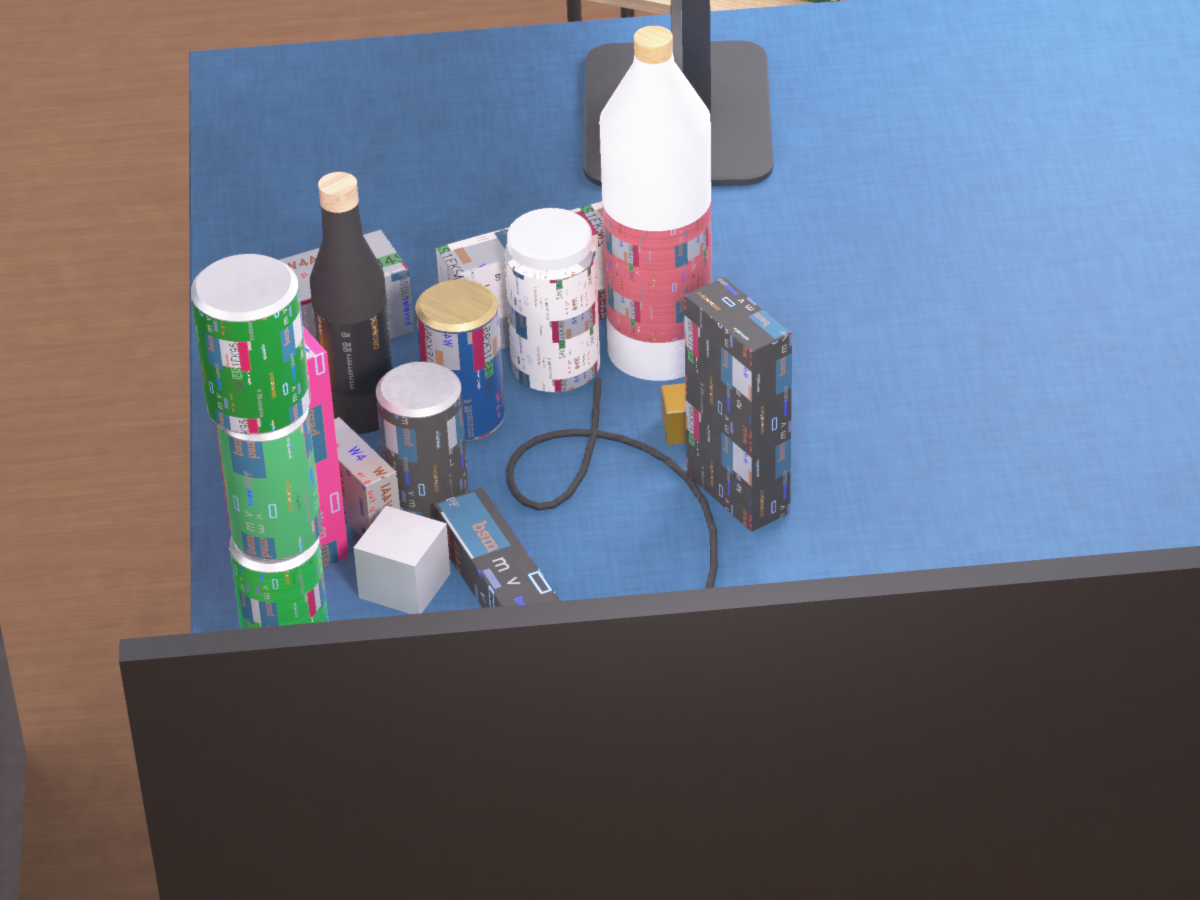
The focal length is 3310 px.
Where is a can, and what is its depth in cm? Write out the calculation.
Location: (251, 344)
Endpoints: (239, 255), (263, 434)
Apparent span = sqrt((263 - 239)^2 + (434 - 255)^2) = 181 px
Real span: about 12.7 cm
Distance from the camera = focal length * real span / apparent span = 3310 * 12.7 / 181 = 232.2 cm
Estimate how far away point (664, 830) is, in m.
2.201
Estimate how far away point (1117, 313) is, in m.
2.799
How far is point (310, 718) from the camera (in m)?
2.102
